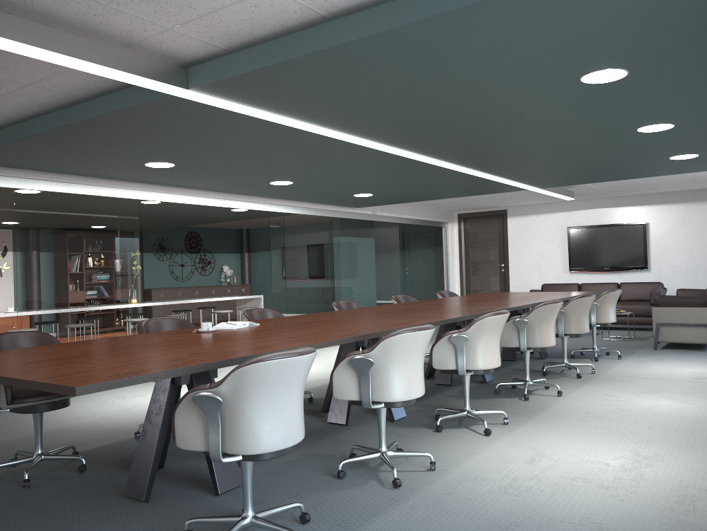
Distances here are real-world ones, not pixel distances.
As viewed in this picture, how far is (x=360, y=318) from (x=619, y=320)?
6457 mm

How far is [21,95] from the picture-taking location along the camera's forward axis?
378cm

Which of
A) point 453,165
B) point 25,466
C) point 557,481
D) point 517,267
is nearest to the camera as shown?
point 557,481

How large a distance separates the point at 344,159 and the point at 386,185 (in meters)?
1.81

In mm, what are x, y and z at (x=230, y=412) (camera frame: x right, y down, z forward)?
(-442, 527, 2198)

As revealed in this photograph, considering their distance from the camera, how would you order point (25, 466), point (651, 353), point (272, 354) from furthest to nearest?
point (651, 353), point (25, 466), point (272, 354)

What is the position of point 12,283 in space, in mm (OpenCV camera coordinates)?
(-2997, 155, 5375)

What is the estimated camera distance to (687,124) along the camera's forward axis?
14.6 ft

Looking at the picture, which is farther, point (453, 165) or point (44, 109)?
point (453, 165)

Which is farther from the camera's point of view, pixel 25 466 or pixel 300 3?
pixel 25 466

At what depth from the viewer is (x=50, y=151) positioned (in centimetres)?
467

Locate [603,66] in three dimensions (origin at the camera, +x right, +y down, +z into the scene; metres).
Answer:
(1.25, -1.00, 3.08)

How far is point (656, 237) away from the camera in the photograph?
10307 millimetres

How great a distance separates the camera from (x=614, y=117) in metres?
4.16

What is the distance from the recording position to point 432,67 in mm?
3012

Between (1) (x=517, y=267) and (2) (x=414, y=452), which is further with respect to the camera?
(1) (x=517, y=267)

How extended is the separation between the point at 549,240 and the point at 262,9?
959 cm

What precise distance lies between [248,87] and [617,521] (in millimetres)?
2666

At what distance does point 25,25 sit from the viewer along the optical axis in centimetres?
255

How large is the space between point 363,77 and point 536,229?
9.00 meters

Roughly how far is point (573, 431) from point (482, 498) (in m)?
1.34

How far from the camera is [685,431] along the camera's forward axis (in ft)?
12.3

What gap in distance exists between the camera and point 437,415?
13.7 ft
